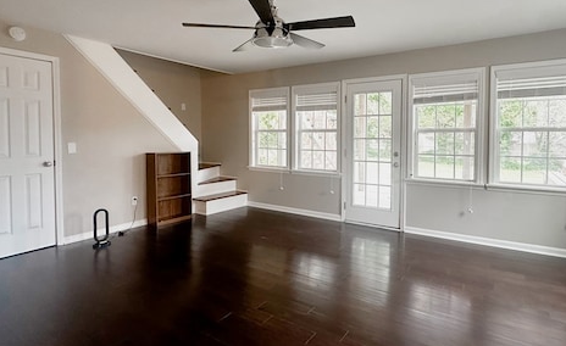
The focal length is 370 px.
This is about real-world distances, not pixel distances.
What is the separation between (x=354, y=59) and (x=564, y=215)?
3465 millimetres

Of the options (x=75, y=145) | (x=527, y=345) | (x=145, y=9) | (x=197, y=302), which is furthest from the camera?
(x=75, y=145)

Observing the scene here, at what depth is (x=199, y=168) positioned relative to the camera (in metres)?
7.21

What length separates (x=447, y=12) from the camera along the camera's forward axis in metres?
3.64

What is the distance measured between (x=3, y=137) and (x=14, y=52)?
91 cm

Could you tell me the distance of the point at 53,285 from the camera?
3.38 metres

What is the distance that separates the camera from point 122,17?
160 inches

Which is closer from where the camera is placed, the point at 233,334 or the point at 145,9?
the point at 233,334

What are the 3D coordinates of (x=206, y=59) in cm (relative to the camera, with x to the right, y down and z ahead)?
(-115, -174, 592)

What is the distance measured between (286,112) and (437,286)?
416cm

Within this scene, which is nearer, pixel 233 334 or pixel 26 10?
pixel 233 334

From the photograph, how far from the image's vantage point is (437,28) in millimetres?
4142

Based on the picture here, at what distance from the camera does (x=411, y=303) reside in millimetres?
2849

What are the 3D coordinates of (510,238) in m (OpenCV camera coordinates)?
(2.80, 0.80, 4.33)

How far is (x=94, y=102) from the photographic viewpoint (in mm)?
5021

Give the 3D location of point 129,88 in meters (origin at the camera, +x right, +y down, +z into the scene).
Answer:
(-2.12, -1.17, 5.42)

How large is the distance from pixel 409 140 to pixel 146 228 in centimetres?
399

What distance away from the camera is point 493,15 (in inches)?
144

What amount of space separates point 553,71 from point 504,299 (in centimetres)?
272

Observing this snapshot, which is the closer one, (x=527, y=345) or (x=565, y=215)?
(x=527, y=345)

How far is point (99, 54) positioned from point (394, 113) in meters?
4.00

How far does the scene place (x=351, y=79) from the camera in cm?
568

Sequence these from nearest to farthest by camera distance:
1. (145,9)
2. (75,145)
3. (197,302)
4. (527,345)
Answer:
1. (527,345)
2. (197,302)
3. (145,9)
4. (75,145)
